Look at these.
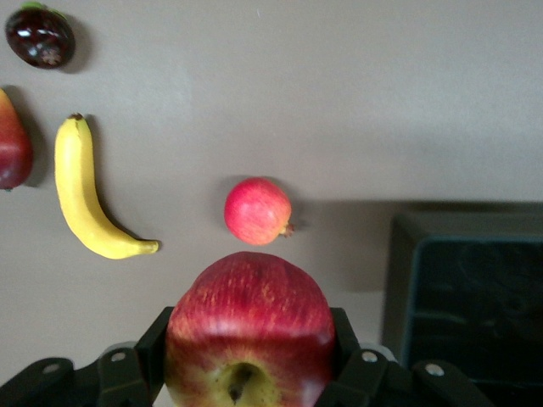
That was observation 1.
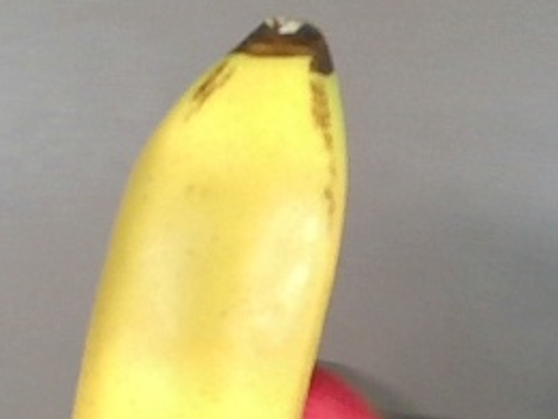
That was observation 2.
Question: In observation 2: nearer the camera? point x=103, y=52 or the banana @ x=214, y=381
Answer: The banana @ x=214, y=381.

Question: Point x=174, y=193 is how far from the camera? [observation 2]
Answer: 11.3 cm.

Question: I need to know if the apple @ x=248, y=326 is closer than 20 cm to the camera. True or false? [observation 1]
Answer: True.

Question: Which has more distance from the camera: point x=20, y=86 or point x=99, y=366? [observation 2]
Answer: Point x=20, y=86.

